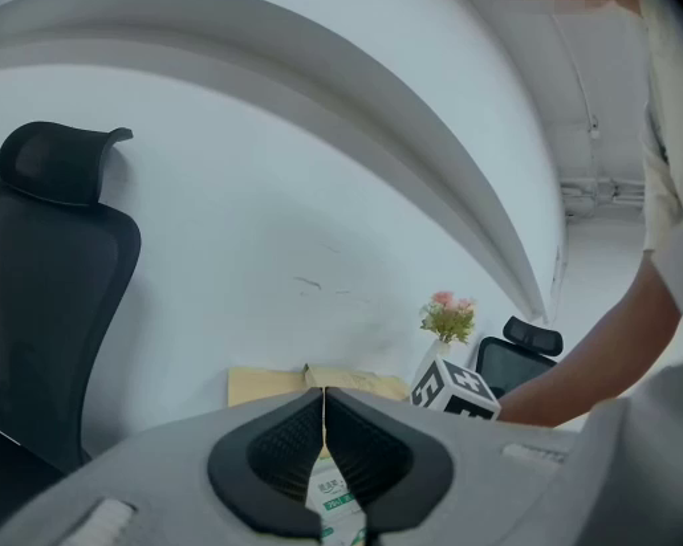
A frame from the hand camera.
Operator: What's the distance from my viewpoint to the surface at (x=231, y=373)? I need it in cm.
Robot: 39.2
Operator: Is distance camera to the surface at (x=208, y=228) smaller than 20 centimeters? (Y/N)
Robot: N
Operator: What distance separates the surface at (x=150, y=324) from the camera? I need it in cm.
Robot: 31.7
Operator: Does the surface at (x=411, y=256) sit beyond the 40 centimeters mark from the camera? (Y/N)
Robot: Y
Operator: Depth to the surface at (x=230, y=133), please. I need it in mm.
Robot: 354
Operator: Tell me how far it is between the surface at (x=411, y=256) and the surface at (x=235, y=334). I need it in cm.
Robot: 57.2
